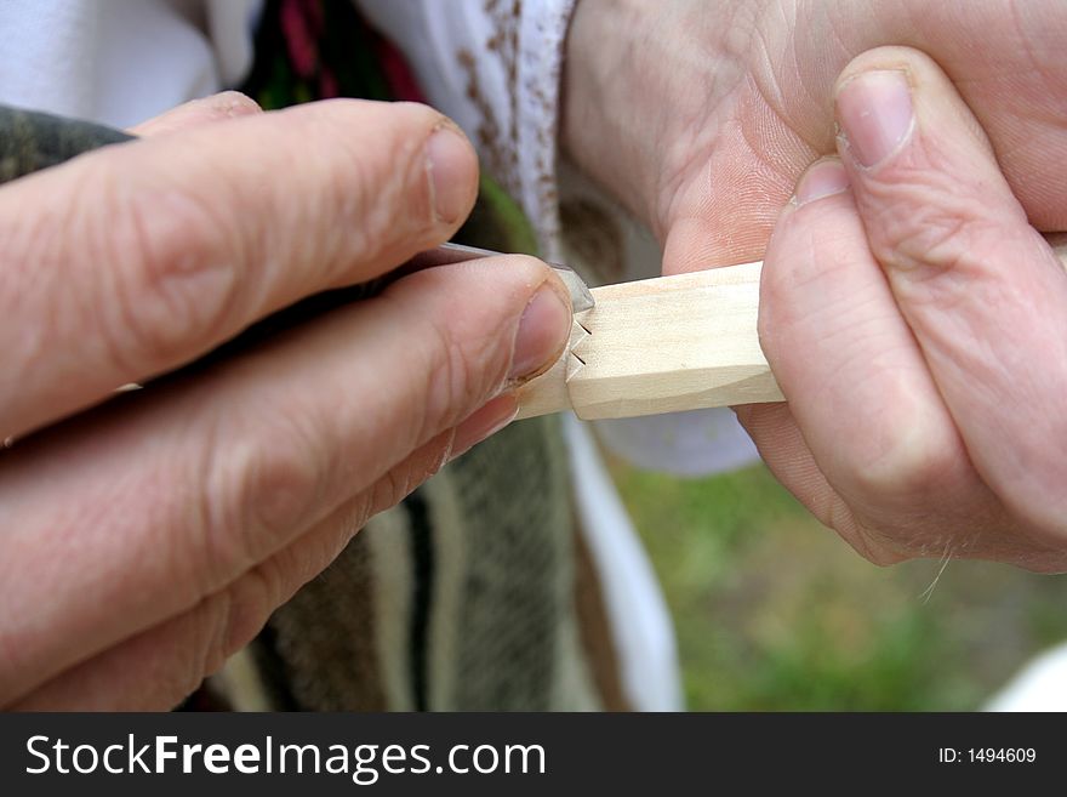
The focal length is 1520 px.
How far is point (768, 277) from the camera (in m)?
0.184
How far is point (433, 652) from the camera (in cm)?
24.3
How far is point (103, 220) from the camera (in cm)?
13.3
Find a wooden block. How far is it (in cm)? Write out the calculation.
Position in the image: (662, 348)
Opposite edges: (519, 394), (754, 322)
Apparent span = sqrt((754 - 519)^2 + (394 - 322)^2) = 246 px
Real span: about 3.0 cm
Distance = focal length * real span / apparent span = 1520 * 3.0 / 246 = 18.5 cm
